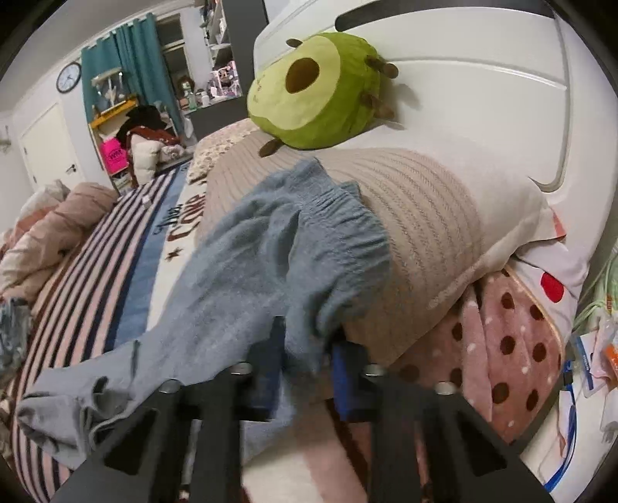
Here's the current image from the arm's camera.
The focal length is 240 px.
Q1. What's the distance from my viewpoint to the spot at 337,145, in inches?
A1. Maybe 14.5in.

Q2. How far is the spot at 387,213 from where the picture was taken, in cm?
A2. It's 16.5cm away.

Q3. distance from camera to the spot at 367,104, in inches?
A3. 12.9in.

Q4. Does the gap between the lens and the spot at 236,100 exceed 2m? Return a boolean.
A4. False

